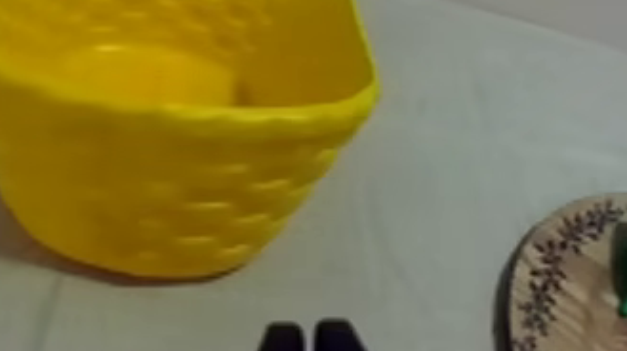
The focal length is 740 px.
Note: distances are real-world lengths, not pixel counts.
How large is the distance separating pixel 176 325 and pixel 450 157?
9.53 inches

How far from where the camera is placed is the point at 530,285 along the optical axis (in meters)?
0.408

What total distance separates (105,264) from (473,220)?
0.231m

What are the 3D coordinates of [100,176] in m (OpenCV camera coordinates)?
(-0.087, 0.000, 0.293)

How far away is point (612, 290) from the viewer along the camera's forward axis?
43.2cm

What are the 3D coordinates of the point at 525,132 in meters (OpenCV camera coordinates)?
(0.163, -0.033, 0.551)

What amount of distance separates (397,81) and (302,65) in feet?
0.484

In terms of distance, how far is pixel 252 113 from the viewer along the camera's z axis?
282mm

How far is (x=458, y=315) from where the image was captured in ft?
1.282

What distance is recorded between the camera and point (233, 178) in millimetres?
303

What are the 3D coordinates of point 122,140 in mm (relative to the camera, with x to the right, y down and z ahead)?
(-73, -14, 278)

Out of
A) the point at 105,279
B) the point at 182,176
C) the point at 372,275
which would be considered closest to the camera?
the point at 182,176

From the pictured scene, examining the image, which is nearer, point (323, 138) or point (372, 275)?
point (323, 138)

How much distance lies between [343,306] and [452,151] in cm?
17.3

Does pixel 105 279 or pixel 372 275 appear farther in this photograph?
pixel 372 275

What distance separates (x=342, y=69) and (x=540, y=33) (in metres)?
0.407

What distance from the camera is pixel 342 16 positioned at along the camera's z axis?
0.391 metres

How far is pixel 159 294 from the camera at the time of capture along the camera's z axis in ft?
1.148

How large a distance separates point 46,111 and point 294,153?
102 millimetres

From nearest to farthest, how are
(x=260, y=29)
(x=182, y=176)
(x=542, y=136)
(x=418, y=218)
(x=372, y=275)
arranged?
(x=182, y=176) → (x=372, y=275) → (x=418, y=218) → (x=260, y=29) → (x=542, y=136)

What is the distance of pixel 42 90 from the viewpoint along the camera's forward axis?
264 mm

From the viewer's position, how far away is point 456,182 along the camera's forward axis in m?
0.482

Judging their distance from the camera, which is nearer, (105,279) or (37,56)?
(105,279)
